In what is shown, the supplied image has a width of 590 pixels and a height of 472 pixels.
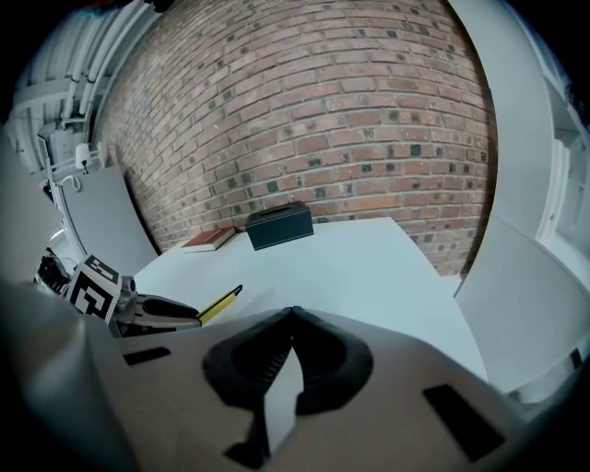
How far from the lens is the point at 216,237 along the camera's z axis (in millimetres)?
556

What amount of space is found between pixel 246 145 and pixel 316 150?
0.854 feet

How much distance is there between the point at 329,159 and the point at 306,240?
0.923ft

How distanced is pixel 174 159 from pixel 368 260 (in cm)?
92.4

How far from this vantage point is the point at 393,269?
0.785 feet

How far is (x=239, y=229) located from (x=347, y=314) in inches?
23.16

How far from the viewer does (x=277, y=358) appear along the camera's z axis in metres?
0.081

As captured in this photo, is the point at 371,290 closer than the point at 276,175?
Yes

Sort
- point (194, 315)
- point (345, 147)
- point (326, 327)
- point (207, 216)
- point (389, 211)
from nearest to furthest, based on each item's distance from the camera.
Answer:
point (326, 327) → point (194, 315) → point (345, 147) → point (389, 211) → point (207, 216)

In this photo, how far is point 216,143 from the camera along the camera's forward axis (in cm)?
46.1

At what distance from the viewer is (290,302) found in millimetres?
238

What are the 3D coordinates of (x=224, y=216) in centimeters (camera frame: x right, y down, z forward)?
(-33.6, -9.5, 62.4)

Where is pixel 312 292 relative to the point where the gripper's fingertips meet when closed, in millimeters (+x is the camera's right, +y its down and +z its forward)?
(40, 53, 141)

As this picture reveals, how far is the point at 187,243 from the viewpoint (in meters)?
0.582

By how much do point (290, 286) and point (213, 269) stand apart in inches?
10.91

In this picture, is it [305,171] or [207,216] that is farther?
[207,216]

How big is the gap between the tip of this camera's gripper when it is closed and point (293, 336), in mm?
31

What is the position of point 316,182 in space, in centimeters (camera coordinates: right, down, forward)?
(7.8, -18.8, 47.1)

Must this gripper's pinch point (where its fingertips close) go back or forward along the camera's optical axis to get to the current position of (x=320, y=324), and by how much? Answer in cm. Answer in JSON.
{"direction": "back", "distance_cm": 2.9}

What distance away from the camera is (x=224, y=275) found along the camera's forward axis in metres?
0.358

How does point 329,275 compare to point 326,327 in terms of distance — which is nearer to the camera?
point 326,327

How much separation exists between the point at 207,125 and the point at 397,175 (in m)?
0.752

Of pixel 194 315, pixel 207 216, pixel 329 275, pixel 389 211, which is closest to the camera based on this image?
pixel 194 315

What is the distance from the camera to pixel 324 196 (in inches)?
19.22

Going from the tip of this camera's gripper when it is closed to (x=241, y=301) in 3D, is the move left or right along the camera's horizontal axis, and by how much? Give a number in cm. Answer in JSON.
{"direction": "left", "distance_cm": 10.4}

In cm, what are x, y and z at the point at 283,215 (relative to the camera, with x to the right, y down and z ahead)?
(-3.2, -6.1, 40.2)

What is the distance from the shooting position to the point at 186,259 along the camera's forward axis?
0.514 meters
